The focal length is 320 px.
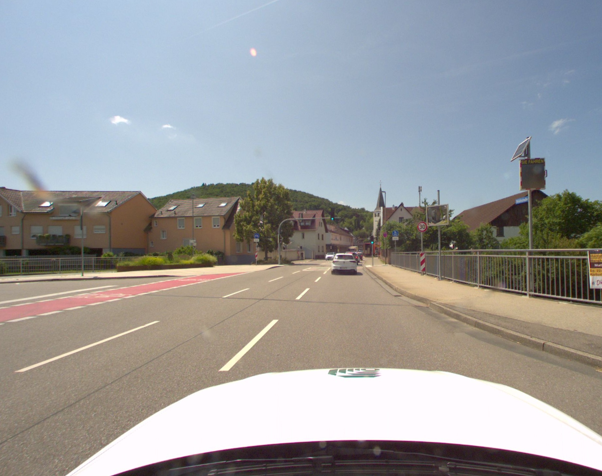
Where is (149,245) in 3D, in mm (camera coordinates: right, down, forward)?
(-20608, 1096, 48015)

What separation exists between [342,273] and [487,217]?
31734 mm

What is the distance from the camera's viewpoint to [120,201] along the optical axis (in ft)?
149

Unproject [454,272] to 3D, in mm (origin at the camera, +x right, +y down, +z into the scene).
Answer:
(6331, 1374, 12069)

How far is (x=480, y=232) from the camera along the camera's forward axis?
1300 inches

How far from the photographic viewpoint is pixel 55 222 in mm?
44332

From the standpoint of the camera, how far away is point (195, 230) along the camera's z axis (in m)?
46.0

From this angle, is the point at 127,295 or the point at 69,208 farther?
the point at 69,208

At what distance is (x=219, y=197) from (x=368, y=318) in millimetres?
45456

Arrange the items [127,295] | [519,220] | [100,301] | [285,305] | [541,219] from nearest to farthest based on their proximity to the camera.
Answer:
[285,305] → [100,301] → [127,295] → [541,219] → [519,220]

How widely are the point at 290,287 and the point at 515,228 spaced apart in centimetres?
3947

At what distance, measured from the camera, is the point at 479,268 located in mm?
9964

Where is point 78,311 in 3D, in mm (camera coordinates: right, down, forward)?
(-5754, 1937, 9300)

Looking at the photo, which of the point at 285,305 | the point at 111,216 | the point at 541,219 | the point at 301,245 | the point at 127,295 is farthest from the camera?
the point at 301,245

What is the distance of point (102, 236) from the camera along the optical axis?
43733 millimetres

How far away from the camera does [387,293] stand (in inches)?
417

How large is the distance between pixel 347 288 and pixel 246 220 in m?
28.7

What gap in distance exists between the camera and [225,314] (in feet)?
26.7

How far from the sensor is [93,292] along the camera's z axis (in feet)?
44.6

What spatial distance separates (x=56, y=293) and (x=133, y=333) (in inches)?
370

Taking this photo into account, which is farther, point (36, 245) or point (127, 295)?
point (36, 245)

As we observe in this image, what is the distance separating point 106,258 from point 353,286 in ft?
113
